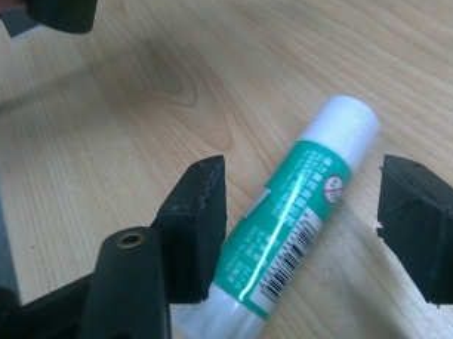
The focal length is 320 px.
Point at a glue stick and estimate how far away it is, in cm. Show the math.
Pixel: (267, 246)
Endpoints: (253, 203), (310, 243)
Size in pixels = sqrt((310 - 253)^2 + (243 - 203)^2) = 70 px
Real size: about 2.2 cm
Distance from the camera = focal length * real size / size in pixels = 320 * 2.2 / 70 = 10.1 cm
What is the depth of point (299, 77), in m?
0.17
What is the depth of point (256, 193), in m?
0.13
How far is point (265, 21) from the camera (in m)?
0.20
